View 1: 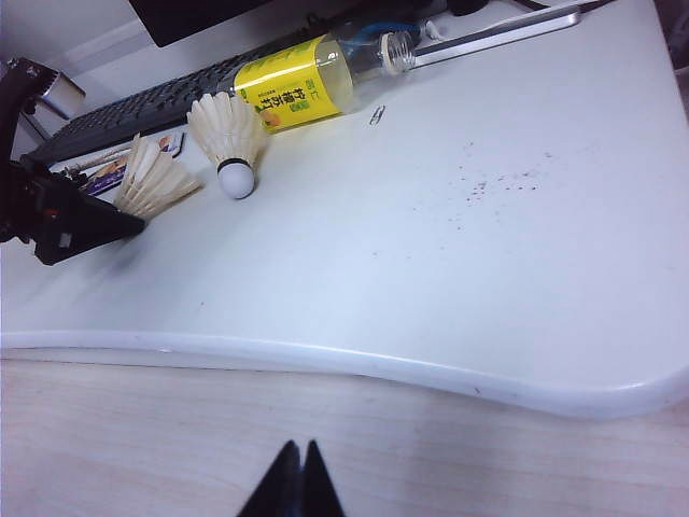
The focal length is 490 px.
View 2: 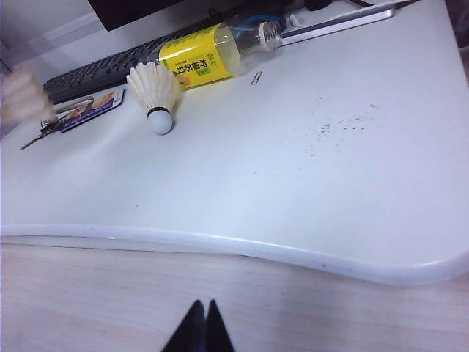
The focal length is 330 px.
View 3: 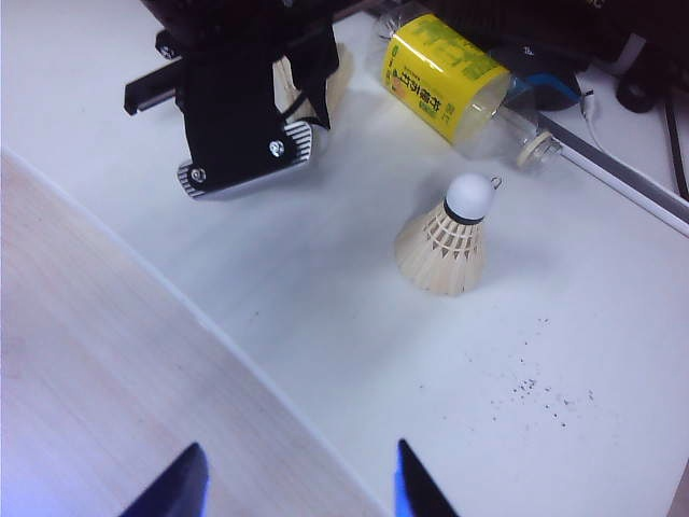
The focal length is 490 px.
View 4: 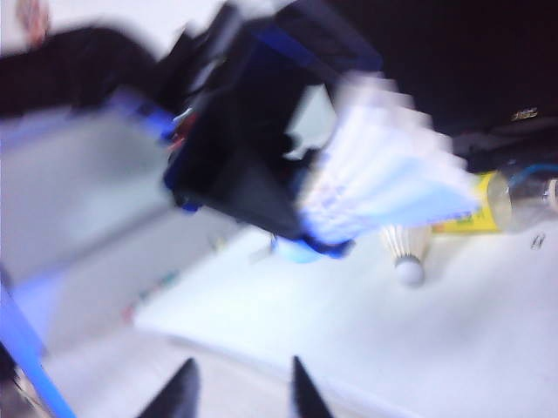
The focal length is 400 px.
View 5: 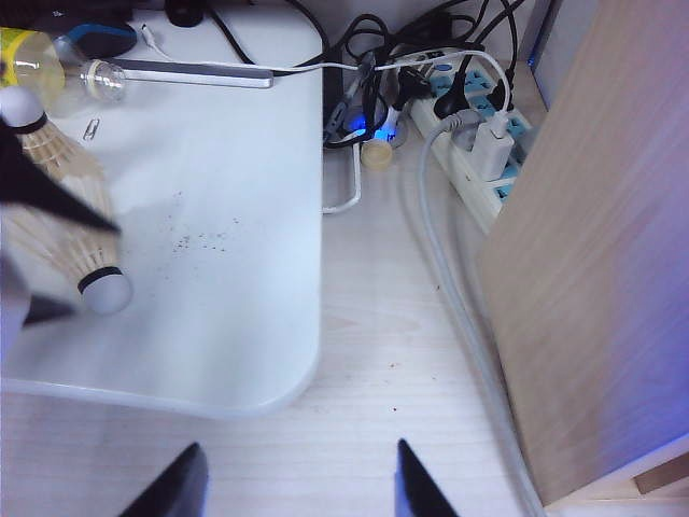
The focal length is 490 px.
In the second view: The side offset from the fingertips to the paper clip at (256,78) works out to 0.9 in right.
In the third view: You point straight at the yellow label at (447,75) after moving 2.9 in right and 0.2 in up.
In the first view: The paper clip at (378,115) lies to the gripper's right.
